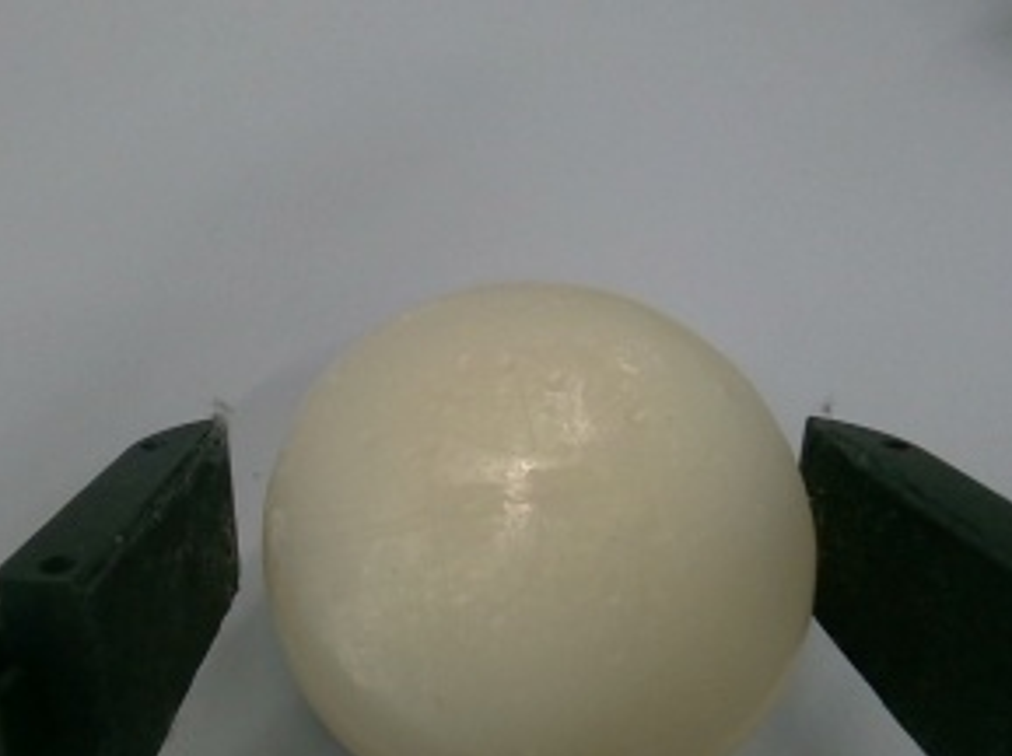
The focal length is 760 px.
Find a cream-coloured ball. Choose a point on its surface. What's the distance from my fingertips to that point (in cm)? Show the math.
Where the fingertips would meet: at (499, 470), depth: about 11.4 cm
Cream-coloured ball: at (541, 540), depth: about 8.5 cm
Forward = object depth - fingertip depth = 8.5 - 11.4 = -2.9 cm
Right of the fingertips: about 0.2 cm
Down from the fingertips: about 0.6 cm
Distance = sqrt(forward^2 + right^2 + down^2) = sqrt((-2.9)^2 + 0.2^2 + 0.6^2) = 3.0 cm
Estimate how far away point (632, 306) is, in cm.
10.3
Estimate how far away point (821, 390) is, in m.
0.13
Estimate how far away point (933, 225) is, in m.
0.15
